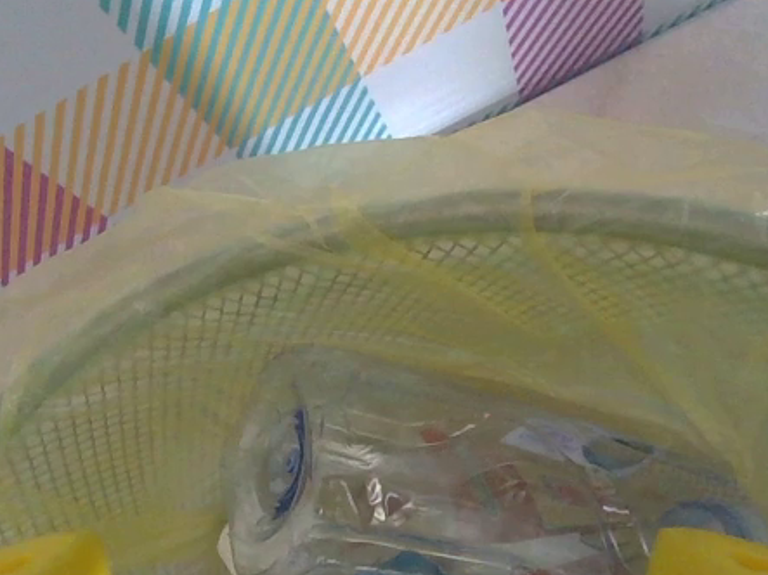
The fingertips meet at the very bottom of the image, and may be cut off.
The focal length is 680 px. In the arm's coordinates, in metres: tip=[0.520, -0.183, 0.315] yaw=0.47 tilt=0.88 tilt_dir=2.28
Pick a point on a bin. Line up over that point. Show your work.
Bin: at (520, 220)
Where the gripper would land: (464, 573)
Gap right in the picture ≈ 0.024 m
Gap up in the picture ≈ 0.055 m
Picture right, in the arm's axes = (cos(yaw), sin(yaw)) = (cos(0.47), sin(0.47)) = (0.892, 0.453)
Picture up, in the arm's axes = (-sin(yaw), cos(yaw)) = (-0.453, 0.892)
Move = gap right × picture right + gap up × picture up = 0.024 × (0.892, 0.453) + 0.055 × (-0.453, 0.892) = (-0.004, 0.060) m
Target = tip + move = (0.520, -0.183) + (-0.004, 0.060) = (0.516, -0.123) m
Distance to move = √((-0.004)² + 0.060²) = 0.060 m
Lined up to begin with (within 0.02 m)? 0.060 ≥ 0.02, so no
